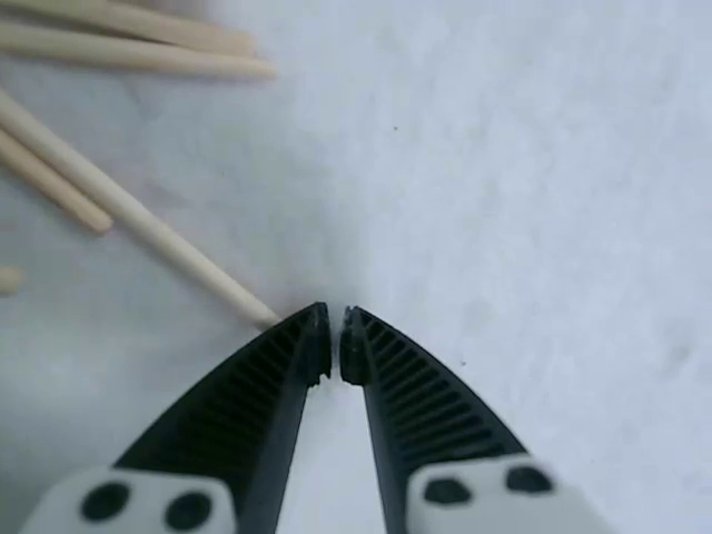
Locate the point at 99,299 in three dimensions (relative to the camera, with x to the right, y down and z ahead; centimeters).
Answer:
(-7.4, 0.9, 14.0)

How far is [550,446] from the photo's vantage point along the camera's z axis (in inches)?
6.86

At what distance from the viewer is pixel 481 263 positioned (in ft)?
0.52

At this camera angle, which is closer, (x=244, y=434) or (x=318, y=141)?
(x=244, y=434)

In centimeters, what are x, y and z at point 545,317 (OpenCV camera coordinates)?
(5.8, 1.6, 16.5)

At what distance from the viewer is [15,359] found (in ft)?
0.45

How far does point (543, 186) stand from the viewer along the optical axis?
0.16 m

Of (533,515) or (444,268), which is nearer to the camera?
(533,515)

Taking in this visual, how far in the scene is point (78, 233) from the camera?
5.34 inches

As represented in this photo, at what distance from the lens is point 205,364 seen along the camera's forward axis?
5.75 inches

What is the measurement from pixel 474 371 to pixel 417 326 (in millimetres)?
25

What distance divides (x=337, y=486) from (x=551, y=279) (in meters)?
0.10

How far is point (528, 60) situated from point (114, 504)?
5.81 inches

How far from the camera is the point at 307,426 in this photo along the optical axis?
0.16 metres

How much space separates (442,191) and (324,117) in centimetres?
4.1

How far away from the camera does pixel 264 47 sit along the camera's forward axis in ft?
0.44

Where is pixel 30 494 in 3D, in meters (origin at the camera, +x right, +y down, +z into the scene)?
(-0.098, 0.066, 0.145)

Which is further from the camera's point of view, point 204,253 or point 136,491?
point 204,253

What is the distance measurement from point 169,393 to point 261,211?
0.06m

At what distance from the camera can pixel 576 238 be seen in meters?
0.16

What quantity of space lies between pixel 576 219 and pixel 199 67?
12.0 cm
